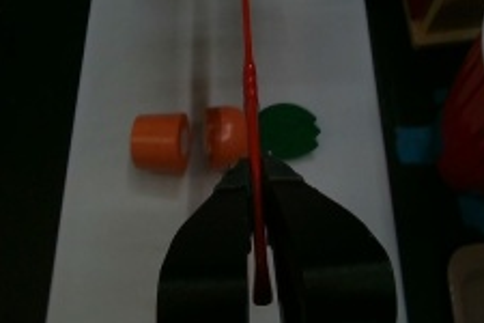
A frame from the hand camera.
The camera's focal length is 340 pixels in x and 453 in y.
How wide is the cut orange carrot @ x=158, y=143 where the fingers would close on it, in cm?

4.0 cm.

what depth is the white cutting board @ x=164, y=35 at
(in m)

0.302 m.

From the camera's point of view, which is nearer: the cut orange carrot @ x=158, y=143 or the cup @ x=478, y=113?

The cup.

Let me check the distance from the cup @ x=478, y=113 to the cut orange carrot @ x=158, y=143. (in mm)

201 mm.

